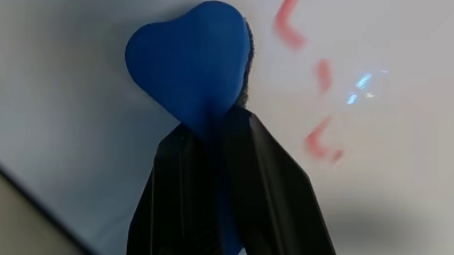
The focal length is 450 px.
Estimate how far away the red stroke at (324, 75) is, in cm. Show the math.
Real size ≈ 1.0 cm
Edges: (321, 60), (327, 90)
Size in pixels = √((327 - 321)² + (90 - 60)²) = 31 px
Depth = focal length · real size / size in pixels = 450 · 1.0 / 31 = 14.5 cm
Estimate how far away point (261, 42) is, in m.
0.15
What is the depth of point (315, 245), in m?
0.08
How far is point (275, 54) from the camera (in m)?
0.15
